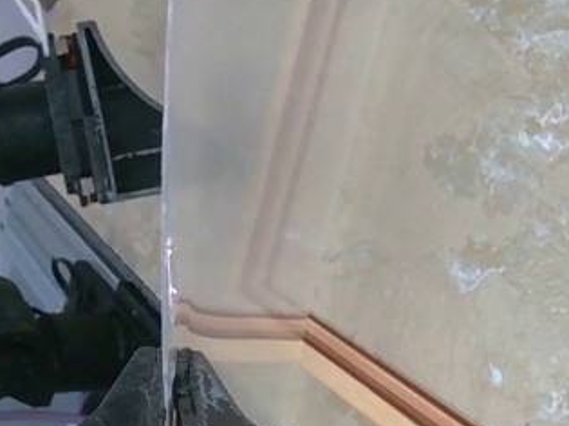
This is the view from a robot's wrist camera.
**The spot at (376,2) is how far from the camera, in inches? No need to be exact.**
17 inches.

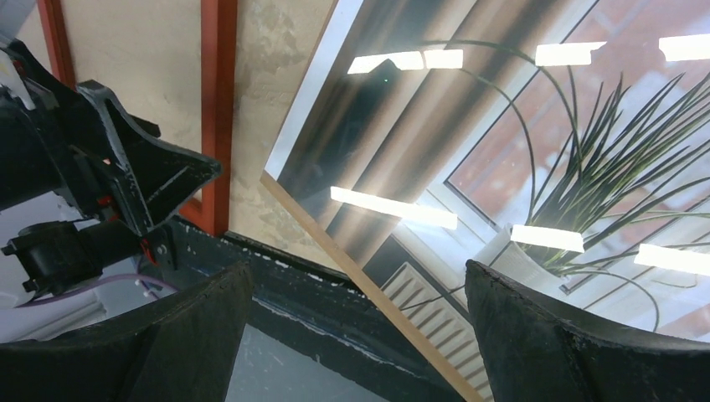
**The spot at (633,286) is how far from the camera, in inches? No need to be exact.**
8 inches.

